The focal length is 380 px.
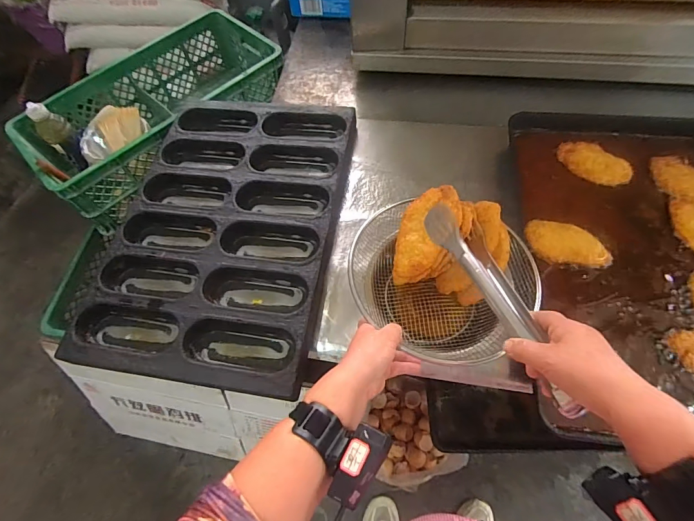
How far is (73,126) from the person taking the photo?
103.9 cm

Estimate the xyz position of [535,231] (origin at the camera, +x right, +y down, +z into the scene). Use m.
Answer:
(0.333, -0.051, 0.667)

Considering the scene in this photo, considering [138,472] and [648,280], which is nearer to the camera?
[648,280]

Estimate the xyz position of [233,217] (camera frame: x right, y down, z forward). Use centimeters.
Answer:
(-21.3, -8.0, 70.5)

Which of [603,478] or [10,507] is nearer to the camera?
[603,478]

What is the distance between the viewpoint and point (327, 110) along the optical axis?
2.693ft

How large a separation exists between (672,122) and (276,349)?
0.885 m

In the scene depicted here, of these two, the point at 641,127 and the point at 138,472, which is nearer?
the point at 641,127

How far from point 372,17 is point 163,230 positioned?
65.2 centimetres

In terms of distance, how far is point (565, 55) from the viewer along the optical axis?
0.862 metres

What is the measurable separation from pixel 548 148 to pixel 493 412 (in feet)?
1.730

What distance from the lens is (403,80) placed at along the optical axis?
97.8cm

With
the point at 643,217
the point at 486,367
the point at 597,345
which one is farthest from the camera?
the point at 643,217

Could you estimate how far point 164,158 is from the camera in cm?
83.8

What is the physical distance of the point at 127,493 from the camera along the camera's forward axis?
1.212 m

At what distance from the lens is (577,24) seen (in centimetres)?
80.7

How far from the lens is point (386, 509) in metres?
1.082

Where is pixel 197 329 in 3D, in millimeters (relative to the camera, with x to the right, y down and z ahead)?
(-248, 115, 625)

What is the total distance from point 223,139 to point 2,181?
172.4 centimetres

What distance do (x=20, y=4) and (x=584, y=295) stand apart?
8.860 ft

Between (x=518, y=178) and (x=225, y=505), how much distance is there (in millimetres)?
711

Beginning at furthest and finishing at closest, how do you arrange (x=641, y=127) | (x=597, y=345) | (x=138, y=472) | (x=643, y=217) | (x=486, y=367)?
(x=138, y=472) → (x=641, y=127) → (x=643, y=217) → (x=486, y=367) → (x=597, y=345)

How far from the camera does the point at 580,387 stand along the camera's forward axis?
322 millimetres
